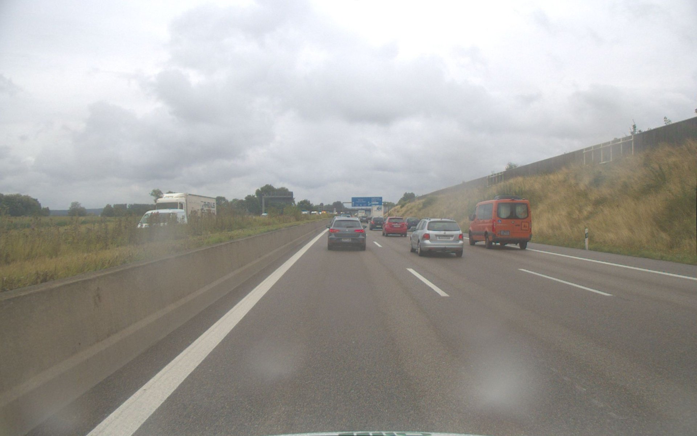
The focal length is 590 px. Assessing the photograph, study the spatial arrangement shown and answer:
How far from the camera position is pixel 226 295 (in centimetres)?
1096

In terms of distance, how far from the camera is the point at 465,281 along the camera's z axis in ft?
46.8

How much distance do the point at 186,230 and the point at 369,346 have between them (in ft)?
34.1

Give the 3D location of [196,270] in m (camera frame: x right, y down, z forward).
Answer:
(-2.51, 0.85, 9.31)

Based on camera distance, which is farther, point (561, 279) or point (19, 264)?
point (561, 279)

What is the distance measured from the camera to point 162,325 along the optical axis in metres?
7.15

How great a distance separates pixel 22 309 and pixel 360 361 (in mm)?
3256

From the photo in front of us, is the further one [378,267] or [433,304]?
[378,267]

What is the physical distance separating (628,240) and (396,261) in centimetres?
1768

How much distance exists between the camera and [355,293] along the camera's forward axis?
1169 centimetres

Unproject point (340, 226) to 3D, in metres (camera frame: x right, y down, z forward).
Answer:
(-0.56, 0.49, 24.62)

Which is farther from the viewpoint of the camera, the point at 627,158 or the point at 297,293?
the point at 627,158

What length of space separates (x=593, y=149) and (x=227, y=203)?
46332 millimetres

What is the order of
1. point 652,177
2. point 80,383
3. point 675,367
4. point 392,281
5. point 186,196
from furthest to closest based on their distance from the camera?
point 186,196 → point 652,177 → point 392,281 → point 675,367 → point 80,383

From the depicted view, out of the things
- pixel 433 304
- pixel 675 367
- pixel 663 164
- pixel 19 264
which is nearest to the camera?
pixel 675 367

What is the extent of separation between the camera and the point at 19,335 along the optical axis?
13.5ft

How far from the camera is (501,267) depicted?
1834cm

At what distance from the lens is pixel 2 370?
12.8ft

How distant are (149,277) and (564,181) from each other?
190ft

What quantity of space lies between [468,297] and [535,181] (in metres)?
61.4

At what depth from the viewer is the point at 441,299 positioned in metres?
11.1

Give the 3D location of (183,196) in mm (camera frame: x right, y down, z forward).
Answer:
(-18121, -1851, 62054)

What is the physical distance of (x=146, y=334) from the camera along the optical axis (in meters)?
6.51
